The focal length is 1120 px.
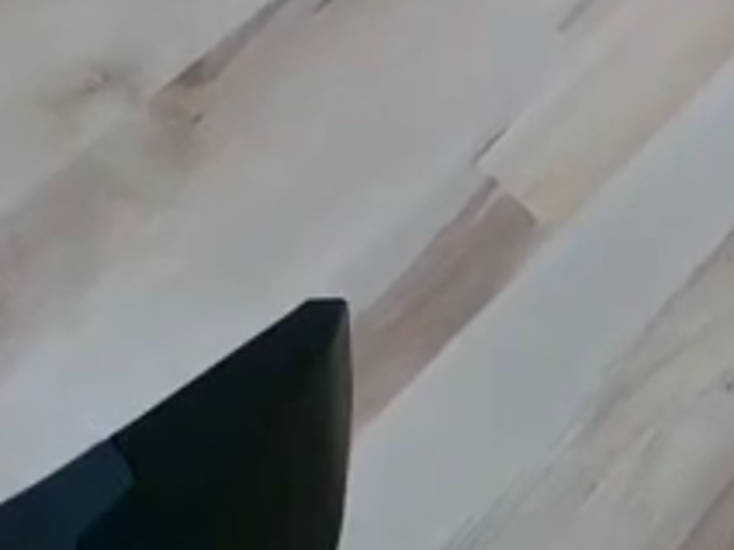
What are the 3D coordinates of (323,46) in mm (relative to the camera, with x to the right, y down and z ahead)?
(-15, -82, 398)

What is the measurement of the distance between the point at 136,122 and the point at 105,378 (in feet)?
0.284

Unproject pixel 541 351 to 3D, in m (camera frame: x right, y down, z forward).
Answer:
(0.059, 0.025, 0.378)

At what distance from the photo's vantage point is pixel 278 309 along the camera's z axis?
373 mm

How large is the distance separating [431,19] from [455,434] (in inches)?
5.91

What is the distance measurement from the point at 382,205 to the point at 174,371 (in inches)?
3.45

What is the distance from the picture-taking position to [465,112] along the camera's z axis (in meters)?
0.397

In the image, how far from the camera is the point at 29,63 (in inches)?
15.18

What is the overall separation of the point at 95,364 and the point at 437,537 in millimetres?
120

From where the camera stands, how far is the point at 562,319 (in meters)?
0.381

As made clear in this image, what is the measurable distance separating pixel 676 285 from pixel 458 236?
0.258 ft

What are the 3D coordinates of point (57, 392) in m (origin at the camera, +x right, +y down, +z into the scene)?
(-0.095, 0.035, 0.359)

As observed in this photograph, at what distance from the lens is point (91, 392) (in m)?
0.360

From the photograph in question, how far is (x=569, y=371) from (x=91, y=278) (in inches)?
6.26

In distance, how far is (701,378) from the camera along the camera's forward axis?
38.1cm

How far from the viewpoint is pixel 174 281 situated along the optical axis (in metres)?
0.372

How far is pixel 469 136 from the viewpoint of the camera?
395 millimetres

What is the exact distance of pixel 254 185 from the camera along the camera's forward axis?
0.383m
